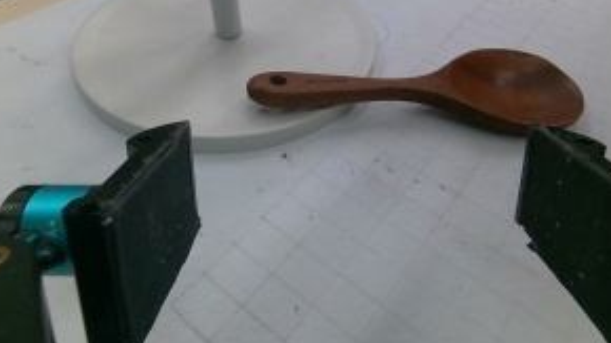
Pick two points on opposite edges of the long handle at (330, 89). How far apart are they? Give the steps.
Real span ≈ 10.5 cm
Edges: (247, 89), (424, 89)
Span in the image = 424 − 247 = 177 px
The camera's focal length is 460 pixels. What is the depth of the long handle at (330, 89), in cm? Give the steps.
Distance from the camera = focal length × real span ÷ span in the image = 460 × 10.5 ÷ 177 = 27.3 cm
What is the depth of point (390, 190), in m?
0.247
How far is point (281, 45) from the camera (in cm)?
31.7
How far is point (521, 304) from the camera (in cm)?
20.5
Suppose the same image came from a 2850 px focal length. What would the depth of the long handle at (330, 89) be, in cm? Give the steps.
Distance from the camera = focal length × real span ÷ span in the image = 2850 × 10.5 ÷ 177 = 169.1 cm
